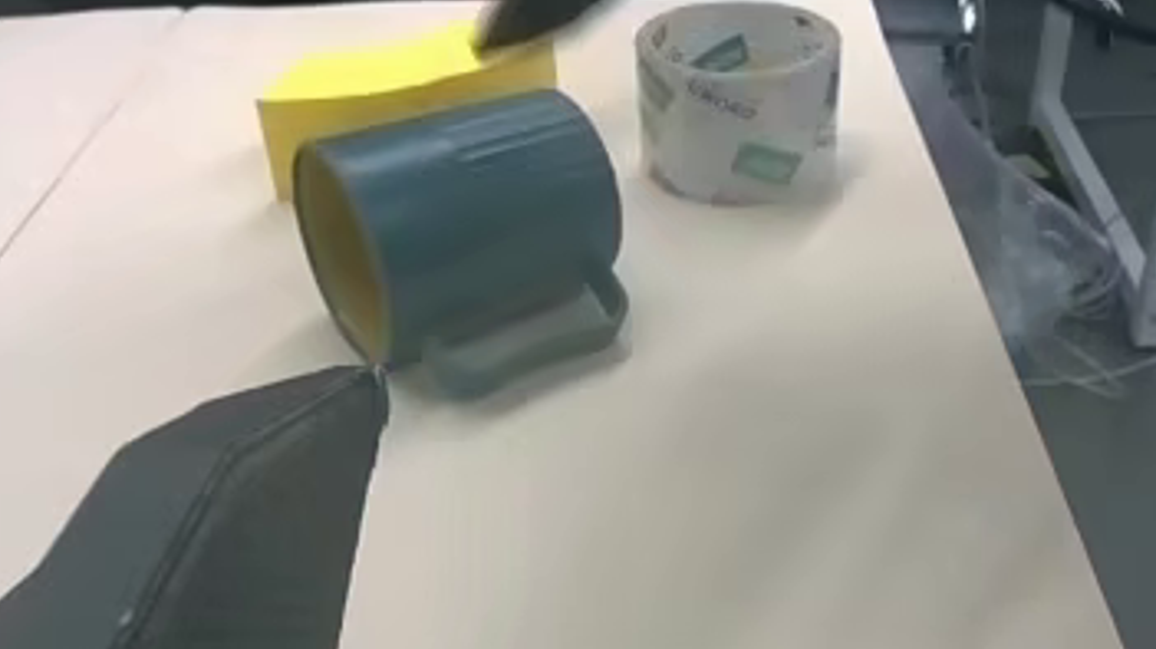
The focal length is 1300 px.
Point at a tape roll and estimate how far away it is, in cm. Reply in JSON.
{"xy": [742, 100], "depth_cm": 55.2}
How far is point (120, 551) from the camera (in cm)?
6.9
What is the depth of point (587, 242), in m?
0.468
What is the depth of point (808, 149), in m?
0.575
